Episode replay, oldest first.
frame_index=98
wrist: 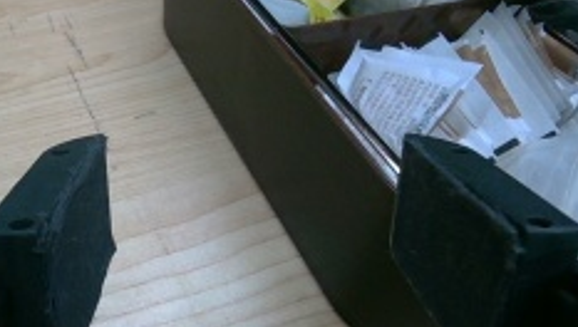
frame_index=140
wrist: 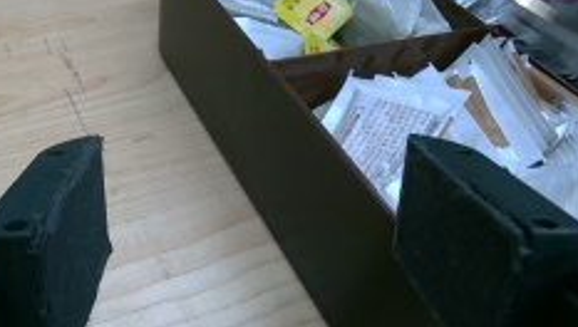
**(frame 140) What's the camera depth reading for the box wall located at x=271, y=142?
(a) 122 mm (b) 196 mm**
b

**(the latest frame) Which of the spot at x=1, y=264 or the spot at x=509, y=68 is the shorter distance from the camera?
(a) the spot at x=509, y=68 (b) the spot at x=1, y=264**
b

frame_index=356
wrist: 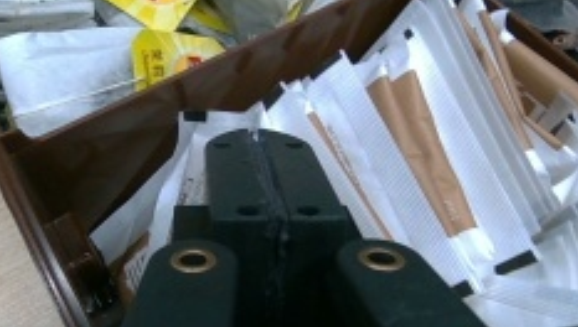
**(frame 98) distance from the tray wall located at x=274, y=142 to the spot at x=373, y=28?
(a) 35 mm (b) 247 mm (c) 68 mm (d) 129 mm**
c

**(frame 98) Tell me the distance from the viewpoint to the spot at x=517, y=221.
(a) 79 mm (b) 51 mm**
a

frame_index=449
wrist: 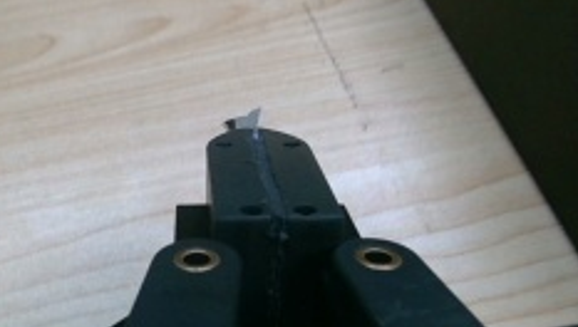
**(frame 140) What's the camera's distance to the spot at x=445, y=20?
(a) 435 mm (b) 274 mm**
b

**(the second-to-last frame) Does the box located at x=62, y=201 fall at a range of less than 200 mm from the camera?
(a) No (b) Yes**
b

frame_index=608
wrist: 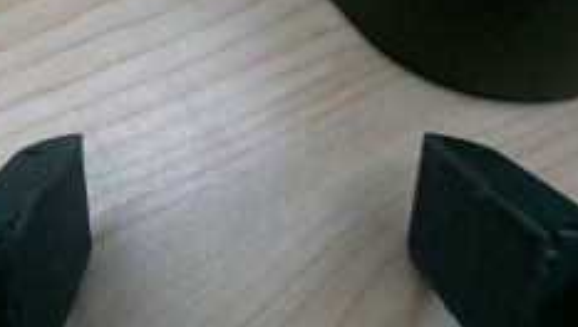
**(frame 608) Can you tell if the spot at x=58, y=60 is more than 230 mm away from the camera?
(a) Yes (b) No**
b

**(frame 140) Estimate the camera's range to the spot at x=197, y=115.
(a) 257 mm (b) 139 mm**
a

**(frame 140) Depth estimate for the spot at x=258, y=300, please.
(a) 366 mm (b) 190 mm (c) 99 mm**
b

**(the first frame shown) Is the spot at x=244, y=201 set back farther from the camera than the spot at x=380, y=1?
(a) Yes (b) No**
b

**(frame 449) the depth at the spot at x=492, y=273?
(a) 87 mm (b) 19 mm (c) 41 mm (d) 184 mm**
d

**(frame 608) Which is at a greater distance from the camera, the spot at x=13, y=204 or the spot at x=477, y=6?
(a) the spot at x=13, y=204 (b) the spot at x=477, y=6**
b

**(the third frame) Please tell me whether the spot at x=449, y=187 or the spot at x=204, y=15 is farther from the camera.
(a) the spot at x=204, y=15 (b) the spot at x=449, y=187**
a

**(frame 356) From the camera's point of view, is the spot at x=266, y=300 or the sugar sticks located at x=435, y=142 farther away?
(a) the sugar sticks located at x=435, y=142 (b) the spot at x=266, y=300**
a

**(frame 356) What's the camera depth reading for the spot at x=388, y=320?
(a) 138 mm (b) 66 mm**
b

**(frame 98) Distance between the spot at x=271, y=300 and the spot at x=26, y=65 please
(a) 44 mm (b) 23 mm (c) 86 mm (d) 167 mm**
d

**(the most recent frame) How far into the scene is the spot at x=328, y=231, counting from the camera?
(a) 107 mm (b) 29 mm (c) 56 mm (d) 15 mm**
a

